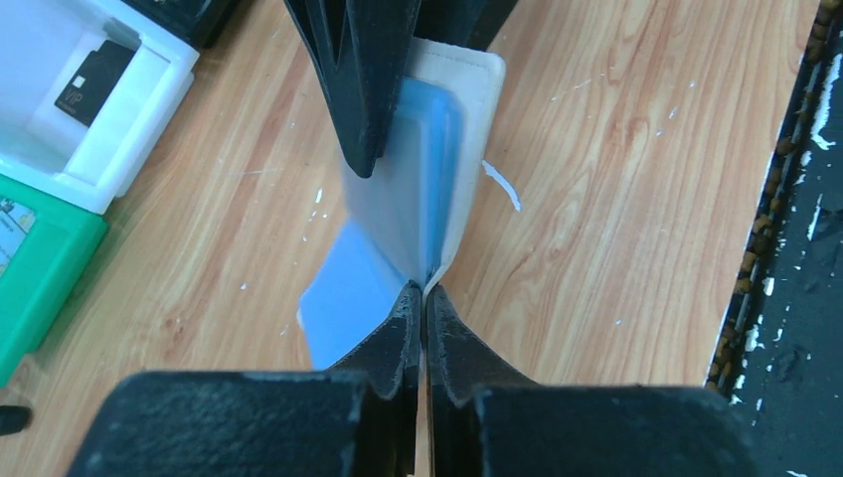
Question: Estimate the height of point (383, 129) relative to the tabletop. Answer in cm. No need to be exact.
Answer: 9 cm

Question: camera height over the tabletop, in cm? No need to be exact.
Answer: 21 cm

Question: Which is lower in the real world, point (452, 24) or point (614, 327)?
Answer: point (614, 327)

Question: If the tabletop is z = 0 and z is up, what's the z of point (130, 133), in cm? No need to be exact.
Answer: 3 cm

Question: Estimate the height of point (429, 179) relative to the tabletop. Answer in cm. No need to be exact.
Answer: 10 cm

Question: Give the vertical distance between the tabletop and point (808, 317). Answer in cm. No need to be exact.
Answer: 0 cm

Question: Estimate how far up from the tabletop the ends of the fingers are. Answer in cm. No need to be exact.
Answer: 7 cm

